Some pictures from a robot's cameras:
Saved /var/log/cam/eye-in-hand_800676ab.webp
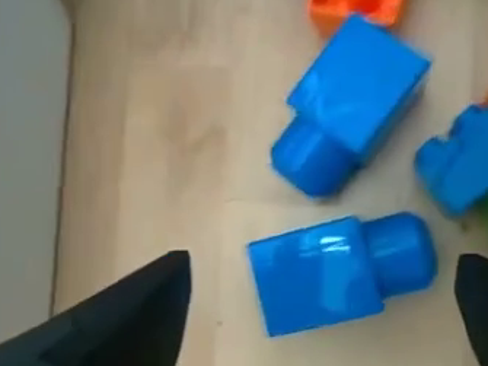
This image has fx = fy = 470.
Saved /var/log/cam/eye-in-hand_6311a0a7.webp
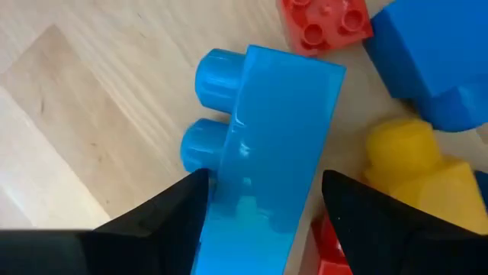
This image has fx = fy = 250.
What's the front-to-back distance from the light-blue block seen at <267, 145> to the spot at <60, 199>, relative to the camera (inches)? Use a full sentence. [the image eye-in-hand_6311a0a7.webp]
The camera's distance to the spot at <60, 199> is greater than its distance to the light-blue block seen at <267, 145> by 2.1 inches.

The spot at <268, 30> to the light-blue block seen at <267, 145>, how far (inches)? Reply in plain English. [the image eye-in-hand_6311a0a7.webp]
Straight-line distance, the spot at <268, 30> to the light-blue block seen at <267, 145>: 2.5 inches.

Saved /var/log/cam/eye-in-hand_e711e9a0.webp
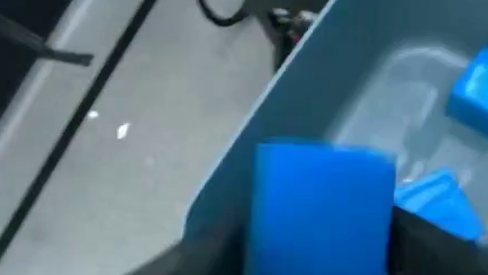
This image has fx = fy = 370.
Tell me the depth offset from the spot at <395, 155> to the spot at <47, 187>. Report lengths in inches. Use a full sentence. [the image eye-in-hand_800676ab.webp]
With the spot at <395, 155> set to zero depth, the spot at <47, 187> sits at 1.3 inches.

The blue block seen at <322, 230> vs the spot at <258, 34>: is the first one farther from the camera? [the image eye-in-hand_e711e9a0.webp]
nope

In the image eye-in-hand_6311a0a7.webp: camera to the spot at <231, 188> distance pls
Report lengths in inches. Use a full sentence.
Along the camera's viewing axis, the spot at <231, 188> is 4.0 inches out.

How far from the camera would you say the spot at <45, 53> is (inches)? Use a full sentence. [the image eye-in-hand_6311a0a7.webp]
The camera is separated from the spot at <45, 53> by 5.4 inches.

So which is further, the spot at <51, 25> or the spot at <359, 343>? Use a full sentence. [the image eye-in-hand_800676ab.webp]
Of the two, the spot at <51, 25> and the spot at <359, 343>, the farther is the spot at <51, 25>.

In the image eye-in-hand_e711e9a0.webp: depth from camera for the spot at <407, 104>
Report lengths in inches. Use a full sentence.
Measured from the camera, the spot at <407, 104> is 8.9 inches away.

